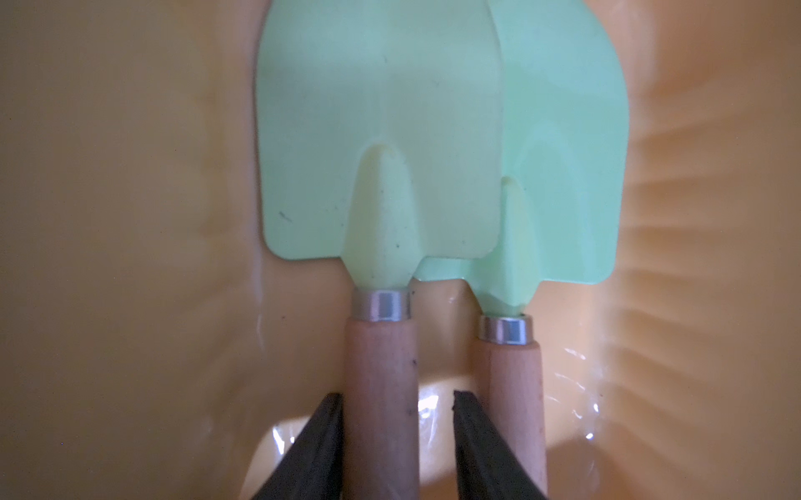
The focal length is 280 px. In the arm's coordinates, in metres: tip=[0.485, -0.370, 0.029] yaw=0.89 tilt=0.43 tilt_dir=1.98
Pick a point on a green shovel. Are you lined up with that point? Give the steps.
Green shovel: at (382, 108)
Spot straight below the gripper: (398, 407)
Gap right in the picture ~ -0.005 m
Gap up in the picture ~ 0.091 m
Picture right, in the arm's axes = (cos(yaw), sin(yaw)) = (cos(0.89), sin(0.89)) = (0.629, 0.777)
Picture up, in the arm's axes = (-sin(yaw), cos(yaw)) = (-0.777, 0.629)
Move = gap right * picture right + gap up * picture up = -0.005 * (0.629, 0.777) + 0.091 * (-0.777, 0.629) = (-0.074, 0.053) m
New position = tip + move = (0.485, -0.370) + (-0.074, 0.053) = (0.411, -0.317) m
Distance to move = sqrt((-0.074)**2 + 0.053**2) = 0.091 m
Lined up (within 0.02 m)? 0.091 >= 0.02, so no
